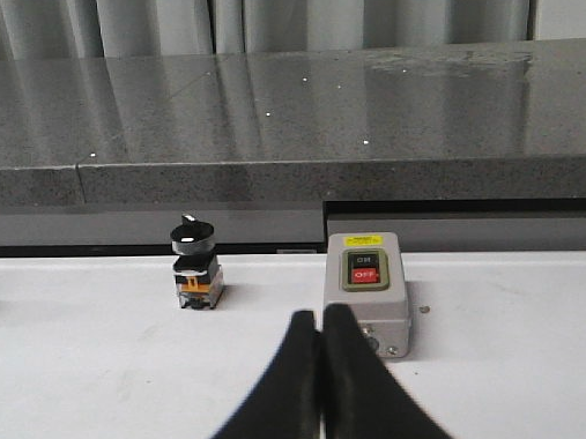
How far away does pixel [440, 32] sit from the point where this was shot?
That's 1.048m.
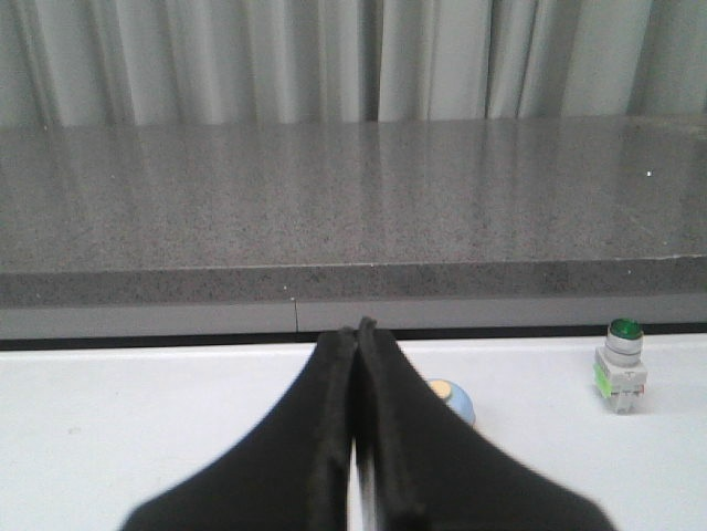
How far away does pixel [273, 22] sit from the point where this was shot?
That's 1.042m.
